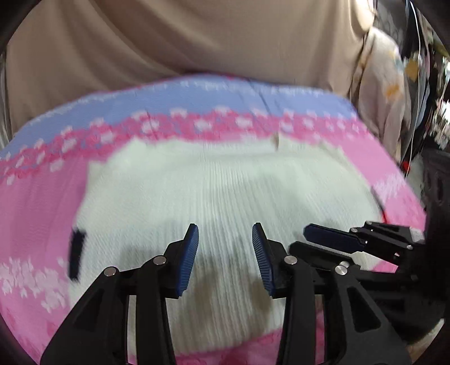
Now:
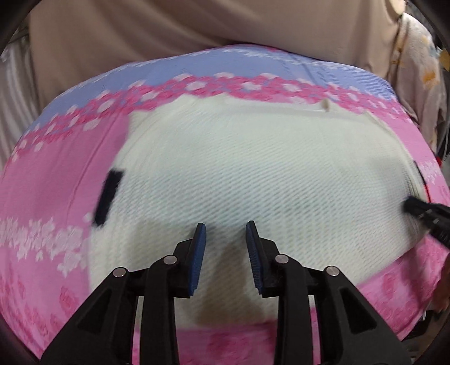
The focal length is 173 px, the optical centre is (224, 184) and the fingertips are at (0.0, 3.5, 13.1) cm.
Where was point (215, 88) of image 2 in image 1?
[168, 128]
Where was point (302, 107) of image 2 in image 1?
[252, 145]
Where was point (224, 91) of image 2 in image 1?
[176, 132]
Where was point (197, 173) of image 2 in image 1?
[157, 226]
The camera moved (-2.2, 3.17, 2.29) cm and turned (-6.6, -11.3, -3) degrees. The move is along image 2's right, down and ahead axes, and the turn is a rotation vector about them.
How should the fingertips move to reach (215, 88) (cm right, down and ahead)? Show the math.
In image 1: (168, 128)
Lens distortion: too large to triangulate
Depth by eye ≈ 28.4 cm
Right of the camera ≈ -1.6 cm
Down from the camera ≈ -17.7 cm
Offset = (right, down, depth) − fingertips = (-1.6, -17.7, 28.4) − (0.0, 3.5, 13.1) = (-1.6, -21.2, 15.3) cm
If I closed now, would that point be between the fingertips? no
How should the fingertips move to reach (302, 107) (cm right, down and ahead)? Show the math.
In image 1: (252, 145)
Lens distortion: too large to triangulate
Depth by eye ≈ 25.0 cm
Right of the camera ≈ 13.2 cm
Down from the camera ≈ -13.0 cm
Offset = (right, down, depth) − fingertips = (13.2, -13.0, 25.0) − (0.0, 3.5, 13.1) = (13.2, -16.5, 11.9) cm
If I closed now, would that point be between the fingertips? no
